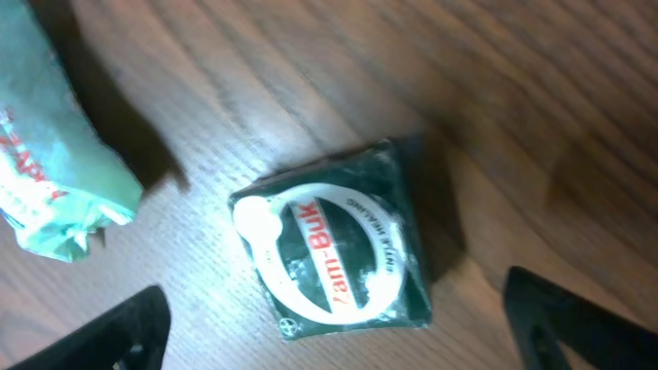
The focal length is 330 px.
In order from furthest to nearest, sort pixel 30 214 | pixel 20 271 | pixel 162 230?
pixel 20 271 > pixel 162 230 > pixel 30 214

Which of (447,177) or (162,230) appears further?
(162,230)

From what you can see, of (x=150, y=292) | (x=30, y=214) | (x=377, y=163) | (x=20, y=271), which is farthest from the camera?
(x=20, y=271)

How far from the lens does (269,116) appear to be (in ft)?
0.448

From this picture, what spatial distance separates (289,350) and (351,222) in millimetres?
93

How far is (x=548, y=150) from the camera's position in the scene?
0.115 meters

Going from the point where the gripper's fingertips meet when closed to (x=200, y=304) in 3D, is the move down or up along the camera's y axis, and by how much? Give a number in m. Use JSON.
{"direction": "down", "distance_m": 0.028}

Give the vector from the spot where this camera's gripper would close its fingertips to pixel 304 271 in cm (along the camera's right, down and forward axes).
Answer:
(-0.8, -0.3, 2.7)

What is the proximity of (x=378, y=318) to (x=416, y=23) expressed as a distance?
0.105 meters

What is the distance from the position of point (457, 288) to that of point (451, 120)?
68 millimetres

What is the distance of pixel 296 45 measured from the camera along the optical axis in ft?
0.416

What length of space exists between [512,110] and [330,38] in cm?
6.9

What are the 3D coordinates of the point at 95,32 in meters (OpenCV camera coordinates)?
(-0.102, -0.067, 0.146)

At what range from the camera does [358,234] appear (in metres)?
0.113

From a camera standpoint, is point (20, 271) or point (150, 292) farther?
point (20, 271)

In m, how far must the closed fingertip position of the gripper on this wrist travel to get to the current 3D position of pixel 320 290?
0.027

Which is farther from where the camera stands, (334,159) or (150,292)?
(334,159)

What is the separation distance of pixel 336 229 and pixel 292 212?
0.055ft

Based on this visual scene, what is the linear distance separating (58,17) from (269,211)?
134 mm

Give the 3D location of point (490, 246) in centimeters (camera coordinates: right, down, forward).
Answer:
(6.4, 2.4, 12.9)

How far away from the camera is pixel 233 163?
14.6 cm

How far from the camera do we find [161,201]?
0.162 metres

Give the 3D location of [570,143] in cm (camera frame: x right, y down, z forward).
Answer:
(8.3, -1.4, 11.3)

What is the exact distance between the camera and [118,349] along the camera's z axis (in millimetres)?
70

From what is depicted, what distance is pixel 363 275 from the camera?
11.6 centimetres

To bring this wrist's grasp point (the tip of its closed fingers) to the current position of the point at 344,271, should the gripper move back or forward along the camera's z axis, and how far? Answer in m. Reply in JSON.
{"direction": "forward", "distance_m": 0.023}

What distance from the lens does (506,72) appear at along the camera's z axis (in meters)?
0.112
